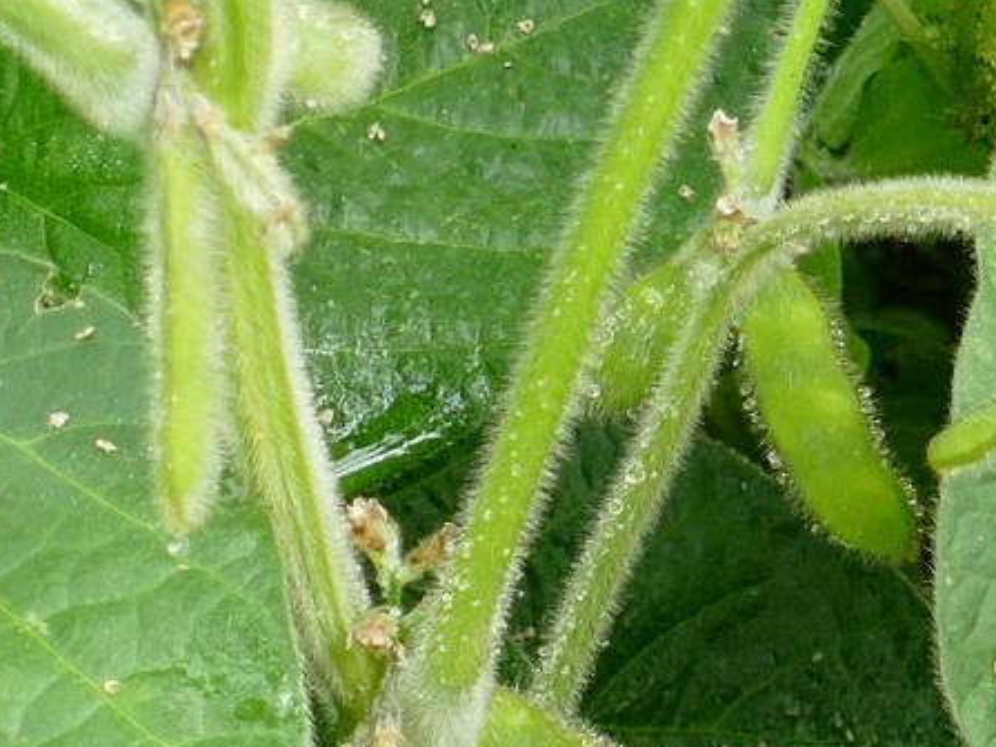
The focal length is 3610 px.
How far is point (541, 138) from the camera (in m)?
0.444
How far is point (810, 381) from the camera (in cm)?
39.2
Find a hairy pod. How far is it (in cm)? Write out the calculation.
Location: (187, 330)
Edges: (183, 125), (187, 534)
Apparent span = √((187 − 183)² + (534 − 125)²) = 409 px
Real span ≈ 3.8 cm
Depth = focal length × real span / apparent span = 3610 × 3.8 / 409 = 33.5 cm
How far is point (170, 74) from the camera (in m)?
0.327
